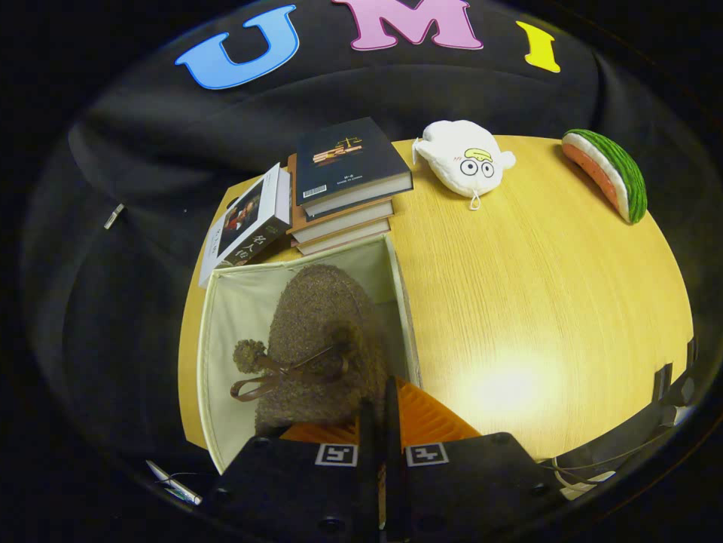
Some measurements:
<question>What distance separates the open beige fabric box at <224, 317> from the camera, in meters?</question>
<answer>About 0.232 m</answer>
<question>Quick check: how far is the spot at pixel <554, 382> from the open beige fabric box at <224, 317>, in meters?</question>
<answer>About 0.413 m</answer>
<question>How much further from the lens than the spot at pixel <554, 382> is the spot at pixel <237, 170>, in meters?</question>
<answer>About 0.416 m</answer>
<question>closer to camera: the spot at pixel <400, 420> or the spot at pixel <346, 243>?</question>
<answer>The spot at pixel <400, 420></answer>
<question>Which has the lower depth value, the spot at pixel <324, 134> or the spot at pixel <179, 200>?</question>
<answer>The spot at pixel <324, 134></answer>
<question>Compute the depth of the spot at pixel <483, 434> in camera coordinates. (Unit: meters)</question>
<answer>About 0.219 m</answer>
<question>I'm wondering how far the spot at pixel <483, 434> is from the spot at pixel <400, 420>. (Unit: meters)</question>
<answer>About 0.248 m</answer>
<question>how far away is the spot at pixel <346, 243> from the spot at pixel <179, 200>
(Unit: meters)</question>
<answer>About 0.699 m</answer>
